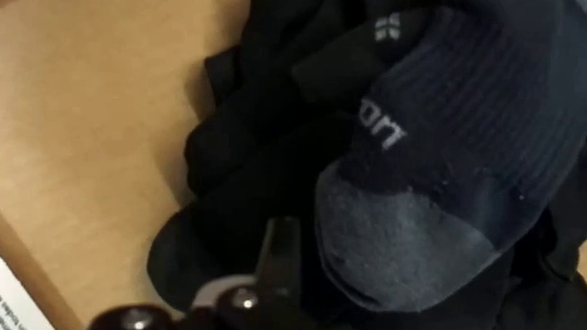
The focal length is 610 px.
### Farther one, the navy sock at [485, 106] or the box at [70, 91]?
The box.

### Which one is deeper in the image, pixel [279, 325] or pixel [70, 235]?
Pixel [70, 235].

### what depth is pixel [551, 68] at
7.1 in.

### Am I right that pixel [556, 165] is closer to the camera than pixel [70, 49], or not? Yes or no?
Yes.

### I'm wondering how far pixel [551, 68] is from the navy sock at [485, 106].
0.9 in.

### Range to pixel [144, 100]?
10.0 in.

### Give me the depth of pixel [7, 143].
10.3 in.

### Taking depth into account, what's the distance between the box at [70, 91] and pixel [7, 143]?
1.4 in.

